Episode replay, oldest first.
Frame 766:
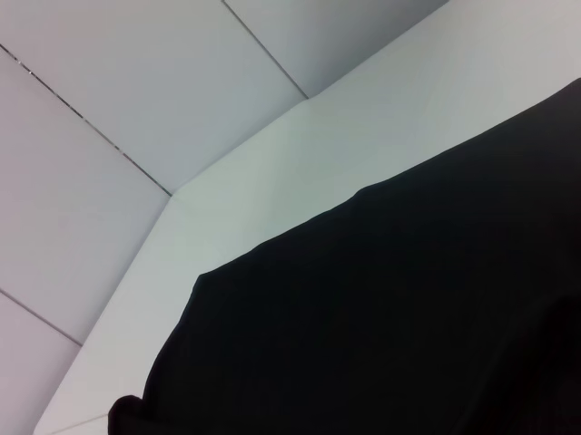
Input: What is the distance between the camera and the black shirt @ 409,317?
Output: About 42 centimeters.
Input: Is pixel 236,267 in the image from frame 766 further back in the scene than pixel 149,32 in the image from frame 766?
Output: No.
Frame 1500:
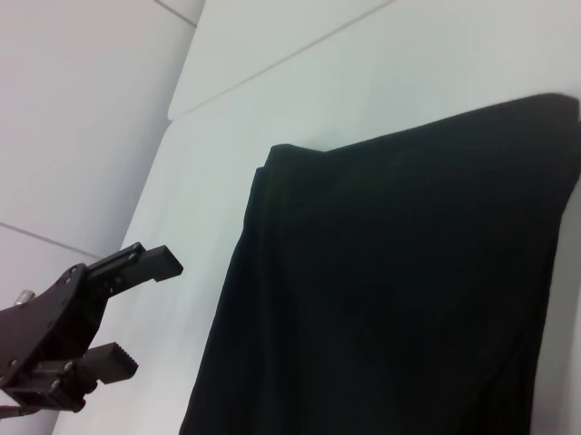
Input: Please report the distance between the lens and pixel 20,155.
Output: Estimated at 77 centimeters.
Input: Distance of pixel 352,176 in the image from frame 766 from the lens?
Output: I'd say 66 centimeters.
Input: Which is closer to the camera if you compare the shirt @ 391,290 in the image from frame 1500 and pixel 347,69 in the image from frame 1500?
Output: The shirt @ 391,290 in the image from frame 1500 is closest.
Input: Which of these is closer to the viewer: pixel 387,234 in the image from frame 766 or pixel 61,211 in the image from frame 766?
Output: Pretty sure it's pixel 387,234 in the image from frame 766.
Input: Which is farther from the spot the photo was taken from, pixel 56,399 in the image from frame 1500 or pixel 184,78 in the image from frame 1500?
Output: Pixel 184,78 in the image from frame 1500, by depth.
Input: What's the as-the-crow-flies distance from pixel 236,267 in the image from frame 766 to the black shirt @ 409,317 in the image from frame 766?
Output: Just about 34 centimeters.
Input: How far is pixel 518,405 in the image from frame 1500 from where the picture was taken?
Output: 24 centimeters, roughly.
